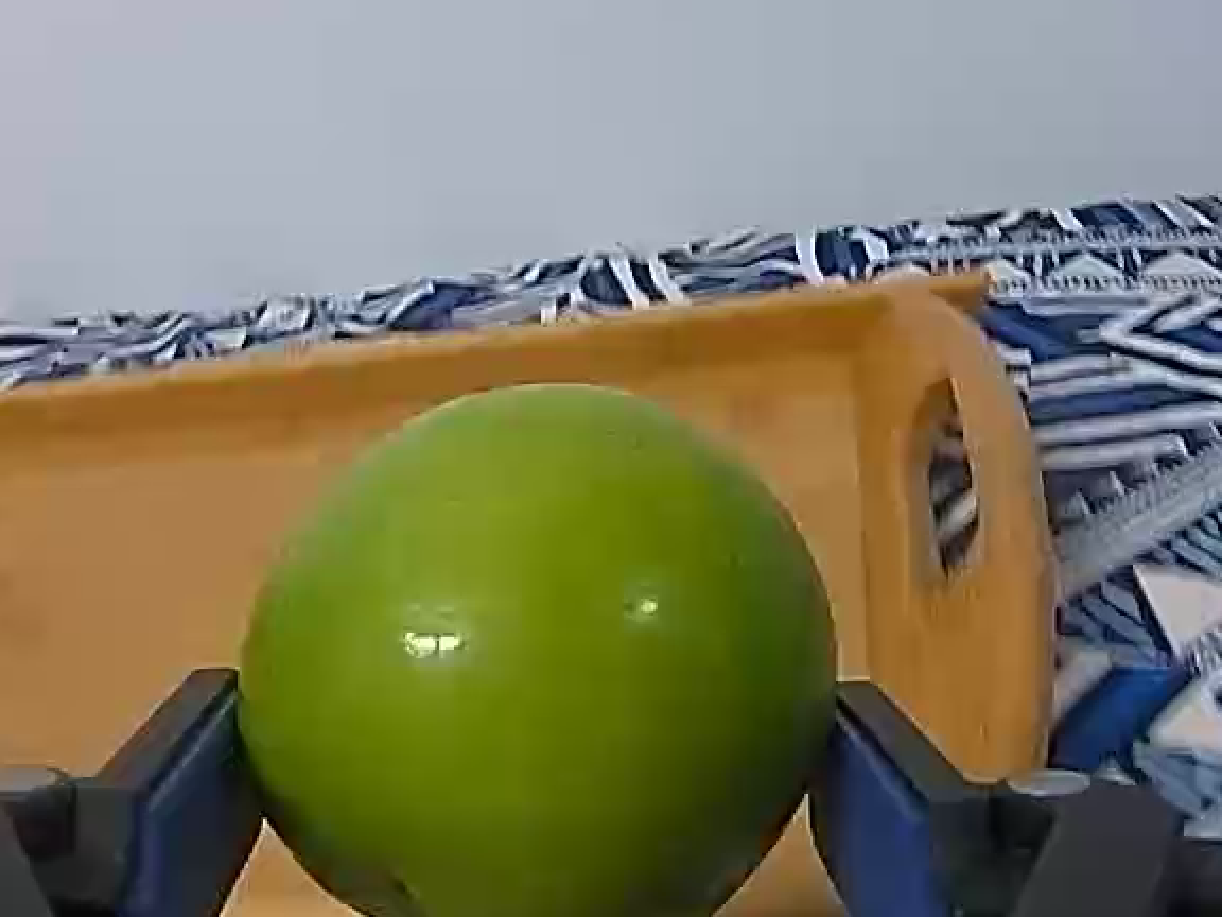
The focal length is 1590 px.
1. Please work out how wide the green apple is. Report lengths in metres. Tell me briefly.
A grasp on the green apple requires a jaw opening of about 0.047m.
